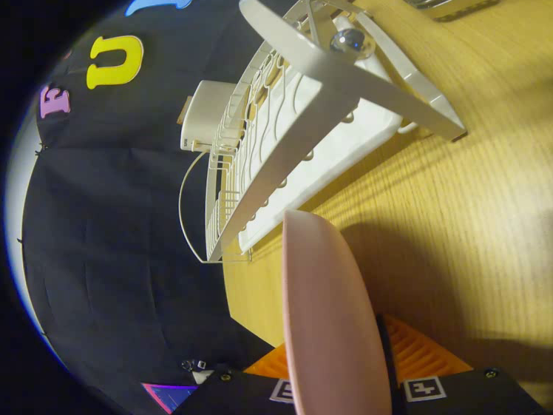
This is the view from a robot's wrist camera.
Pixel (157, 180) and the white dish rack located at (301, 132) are 46.7 inches apart.
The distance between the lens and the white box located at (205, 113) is 21.6 inches.
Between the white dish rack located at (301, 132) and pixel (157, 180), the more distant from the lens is pixel (157, 180).
